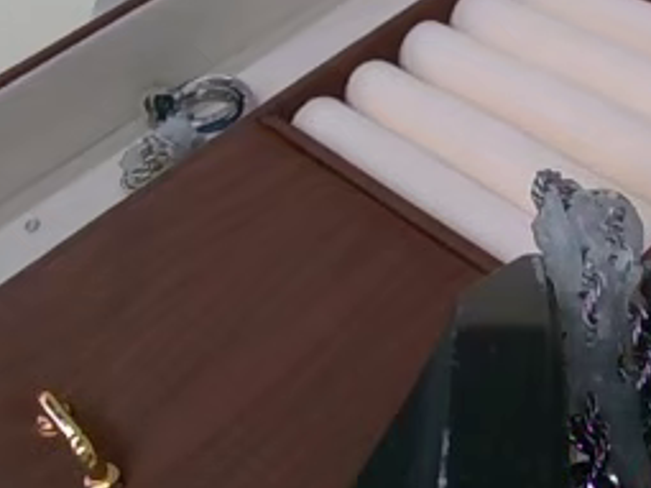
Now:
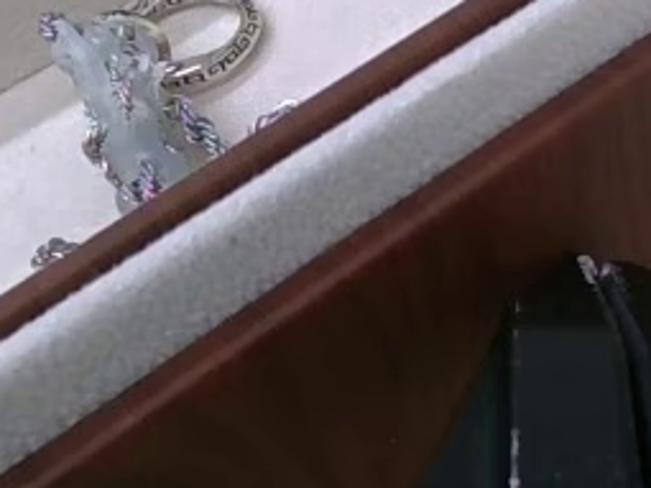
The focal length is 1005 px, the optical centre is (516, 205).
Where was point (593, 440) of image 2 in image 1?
on the gripper
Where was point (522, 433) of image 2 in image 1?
on the gripper
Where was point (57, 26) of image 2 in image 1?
out of view
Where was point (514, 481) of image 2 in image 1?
on the gripper
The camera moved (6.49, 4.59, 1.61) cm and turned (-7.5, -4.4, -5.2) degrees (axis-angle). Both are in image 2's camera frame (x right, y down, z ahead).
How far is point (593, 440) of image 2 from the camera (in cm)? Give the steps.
In image 1: it moves with the camera, so can't triangulate
Depth ≈ 6.7 cm
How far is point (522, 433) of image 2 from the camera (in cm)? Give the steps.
In image 1: it moves with the camera, so can't triangulate
Depth ≈ 6.9 cm
